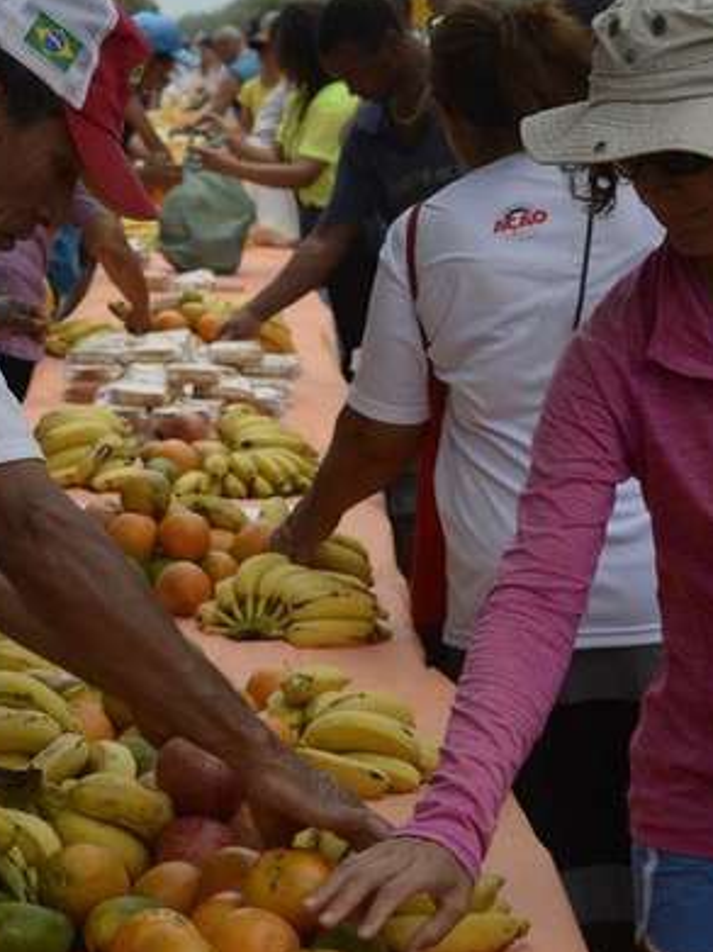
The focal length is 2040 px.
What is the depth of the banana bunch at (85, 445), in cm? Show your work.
Edge pixels: (36, 435), (133, 435)
Physical size ~ 25.7 cm
Apparent size = 133 - 36 = 97 px
Depth = focal length * physical size / apparent size = 2040 * 25.7 / 97 = 540.5 cm
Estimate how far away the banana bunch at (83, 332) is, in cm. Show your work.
Edge pixels: (48, 354), (115, 325)
Physical size ~ 25.5 cm
Apparent size = sqrt((115 - 48)**2 + (354 - 325)**2) = 73 px
Depth = focal length * physical size / apparent size = 2040 * 25.5 / 73 = 712.6 cm
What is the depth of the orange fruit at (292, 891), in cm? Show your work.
Edge pixels: (249, 867), (318, 890)
Physical size ~ 8.7 cm
Apparent size = sqrt((318 - 249)**2 + (890 - 867)**2) = 73 px
Depth = focal length * physical size / apparent size = 2040 * 8.7 / 73 = 243.1 cm
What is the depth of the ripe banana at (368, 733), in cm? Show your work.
Edge pixels: (305, 726), (420, 741)
Physical size ~ 17.8 cm
Apparent size = sqrt((420 - 305)**2 + (741 - 726)**2) = 116 px
Depth = focal length * physical size / apparent size = 2040 * 17.8 / 116 = 313.0 cm
